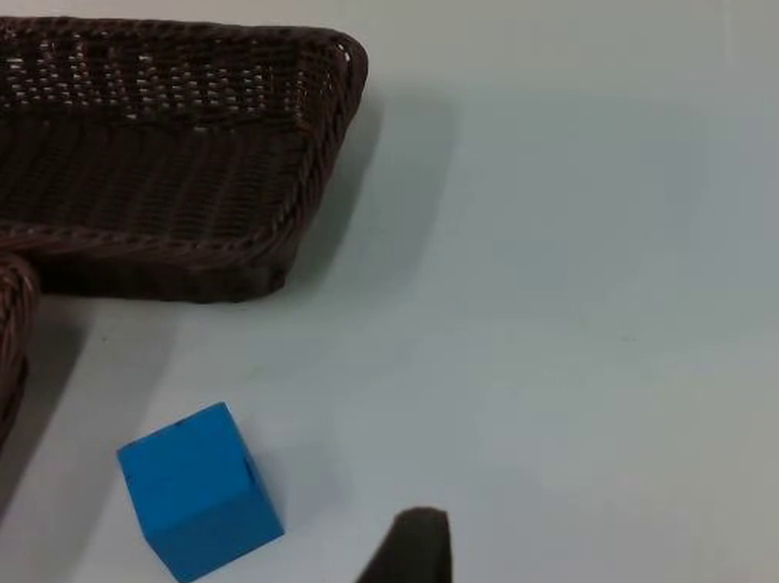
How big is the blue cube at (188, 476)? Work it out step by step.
Real size ≈ 6.6 cm
Edge pixels: (165, 426), (228, 562)
Size in pixels = sqrt((228 - 165)^2 + (562 - 426)^2) = 150 px
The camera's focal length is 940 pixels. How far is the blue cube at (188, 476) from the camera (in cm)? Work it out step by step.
Depth = focal length * real size / size in pixels = 940 * 6.6 / 150 = 41.4 cm
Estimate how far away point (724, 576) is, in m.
0.401
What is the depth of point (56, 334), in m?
0.518
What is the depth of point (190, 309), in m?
0.522
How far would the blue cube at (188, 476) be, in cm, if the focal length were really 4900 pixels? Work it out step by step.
Depth = focal length * real size / size in pixels = 4900 * 6.6 / 150 = 215.6 cm
